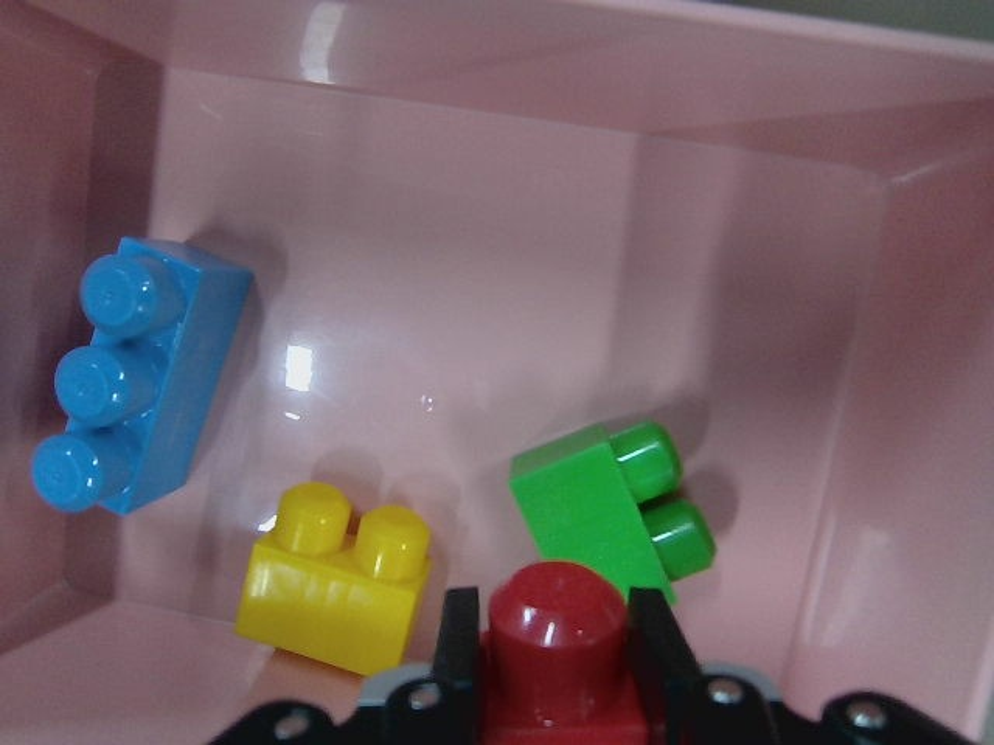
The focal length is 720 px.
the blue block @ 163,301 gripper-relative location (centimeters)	12.2 to the left, 7.2 up, 8.3 forward
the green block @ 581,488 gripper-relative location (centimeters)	1.6 to the right, 0.8 up, 8.9 forward
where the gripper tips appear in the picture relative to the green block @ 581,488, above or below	below
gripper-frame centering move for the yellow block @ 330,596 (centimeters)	7.4 to the left, 3.6 down
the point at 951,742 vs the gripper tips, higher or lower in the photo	lower
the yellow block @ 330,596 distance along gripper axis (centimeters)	10.0
